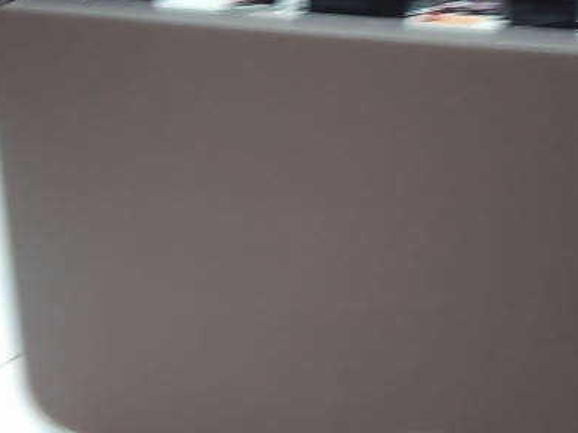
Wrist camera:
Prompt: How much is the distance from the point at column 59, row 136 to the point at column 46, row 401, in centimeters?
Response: 22.7 cm

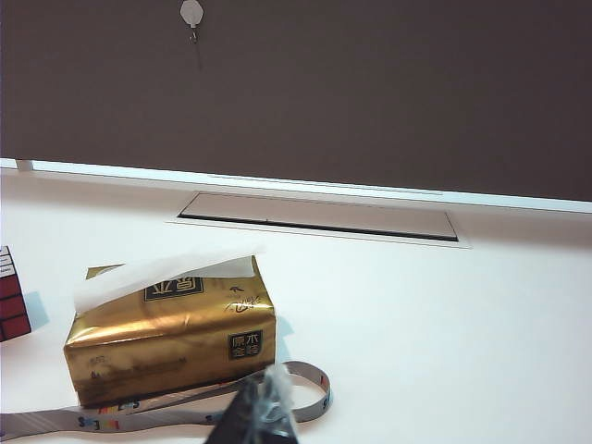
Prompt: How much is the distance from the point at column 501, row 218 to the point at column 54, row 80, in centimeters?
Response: 69.0 cm

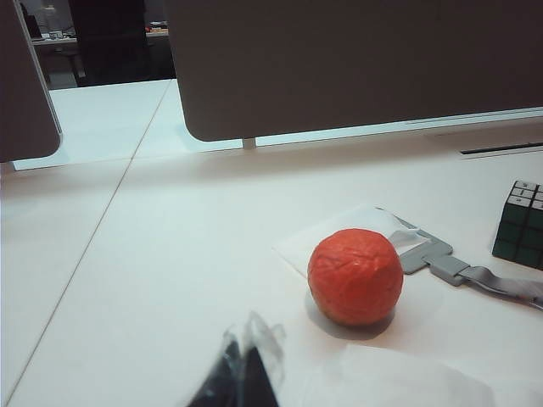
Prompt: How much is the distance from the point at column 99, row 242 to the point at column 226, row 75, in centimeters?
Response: 31.7 cm

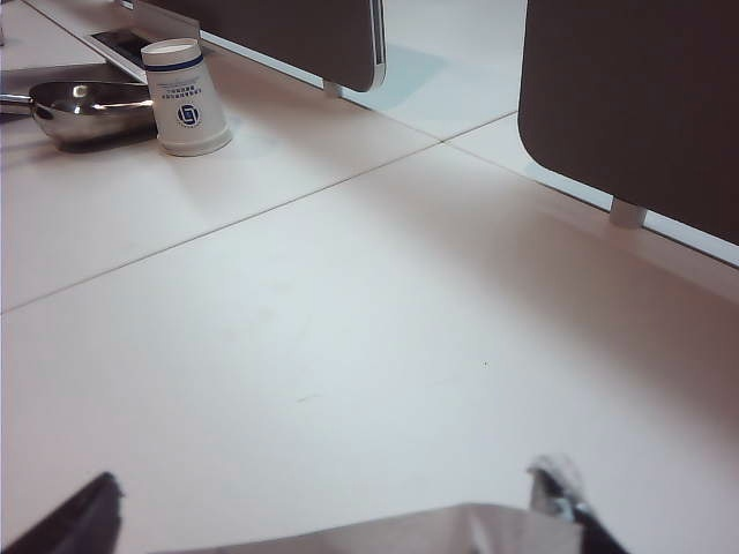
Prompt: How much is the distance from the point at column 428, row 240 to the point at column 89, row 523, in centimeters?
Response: 32.1 cm

